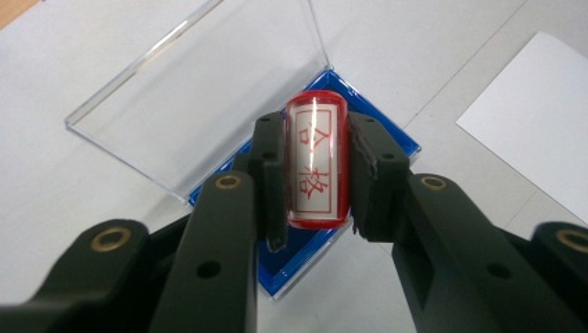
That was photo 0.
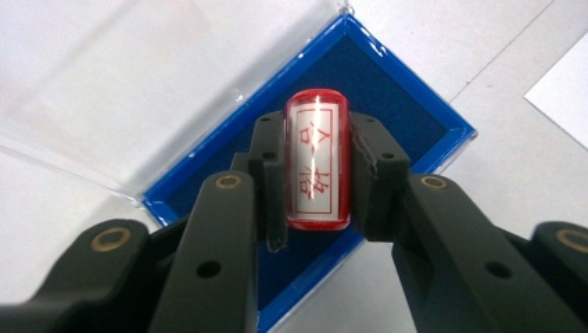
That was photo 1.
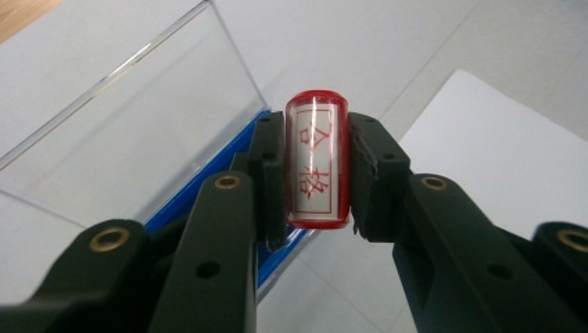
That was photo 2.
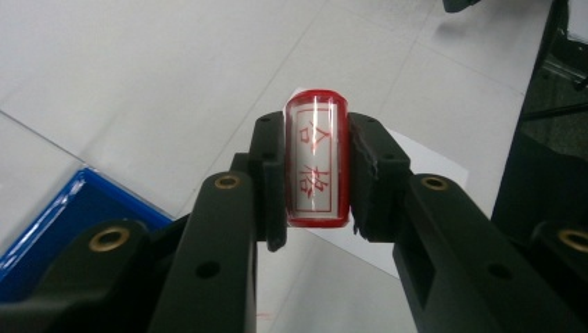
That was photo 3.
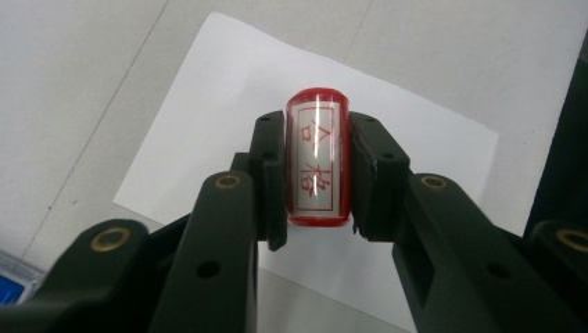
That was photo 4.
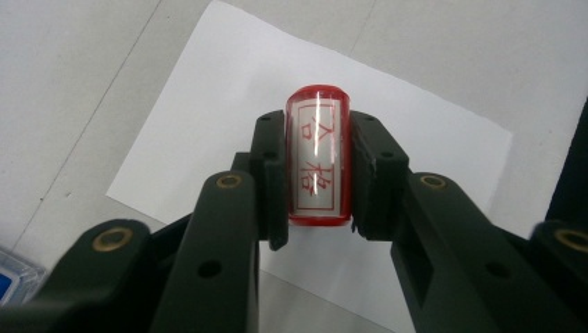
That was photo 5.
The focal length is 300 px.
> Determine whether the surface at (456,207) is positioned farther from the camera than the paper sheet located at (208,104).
No.
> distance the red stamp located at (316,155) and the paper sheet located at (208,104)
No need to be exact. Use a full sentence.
The 3D distance between the red stamp located at (316,155) and the paper sheet located at (208,104) comes to 0.06 m.
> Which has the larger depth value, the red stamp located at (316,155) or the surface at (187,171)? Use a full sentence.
In terms of distance to the camera, between the red stamp located at (316,155) and the surface at (187,171) the larger belongs to the surface at (187,171).
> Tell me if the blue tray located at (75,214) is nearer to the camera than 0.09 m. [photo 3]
No.
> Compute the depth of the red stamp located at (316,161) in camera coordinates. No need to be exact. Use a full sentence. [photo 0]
Seen from the camera, the red stamp located at (316,161) lies at a depth of 0.10 m.
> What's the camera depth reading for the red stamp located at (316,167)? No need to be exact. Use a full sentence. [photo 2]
The red stamp located at (316,167) sits 0.10 m from the camera.
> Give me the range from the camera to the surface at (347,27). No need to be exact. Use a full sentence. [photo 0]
The z-distance from the camera to the surface at (347,27) is 0.24 m.
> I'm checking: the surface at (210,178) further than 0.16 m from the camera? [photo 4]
No.
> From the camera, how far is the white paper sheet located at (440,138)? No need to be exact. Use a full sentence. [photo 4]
Looking through the camera, the white paper sheet located at (440,138) is about 0.14 m away.
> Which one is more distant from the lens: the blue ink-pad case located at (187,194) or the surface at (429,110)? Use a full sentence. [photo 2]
Between the blue ink-pad case located at (187,194) and the surface at (429,110), the more distant from the lens is the surface at (429,110).
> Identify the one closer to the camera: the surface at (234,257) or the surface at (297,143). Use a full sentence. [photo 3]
Of the surface at (234,257) and the surface at (297,143), the lower depth value goes to the surface at (234,257).
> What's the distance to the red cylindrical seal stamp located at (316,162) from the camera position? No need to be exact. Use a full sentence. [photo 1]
Looking through the camera, the red cylindrical seal stamp located at (316,162) is about 0.10 m away.
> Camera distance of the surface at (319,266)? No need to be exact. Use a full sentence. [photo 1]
In camera coordinates, the surface at (319,266) has a depth of 0.13 m.
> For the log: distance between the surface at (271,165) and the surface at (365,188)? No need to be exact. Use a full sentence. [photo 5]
In the real scene, the surface at (271,165) and the surface at (365,188) are separated by 0.03 m, point to point.
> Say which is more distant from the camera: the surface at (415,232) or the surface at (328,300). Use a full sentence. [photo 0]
Comparing the surface at (415,232) with the surface at (328,300), the object at greater depth is the surface at (328,300).
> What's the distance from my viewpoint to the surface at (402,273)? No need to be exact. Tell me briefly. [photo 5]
The surface at (402,273) is at a depth of 0.08 m.
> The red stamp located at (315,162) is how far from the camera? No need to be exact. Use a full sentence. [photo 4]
The depth of the red stamp located at (315,162) is 0.10 m.
